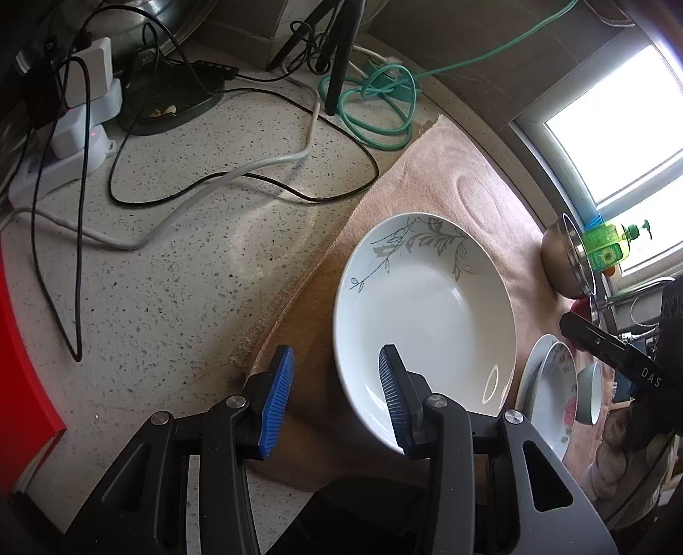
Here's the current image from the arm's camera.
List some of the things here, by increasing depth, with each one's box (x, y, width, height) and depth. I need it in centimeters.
brown cloth: [251, 116, 362, 374], 15.5 cm
white floral plate: [333, 213, 183, 239], 20.1 cm
white floral plate: [514, 334, 45, 78], 21.8 cm

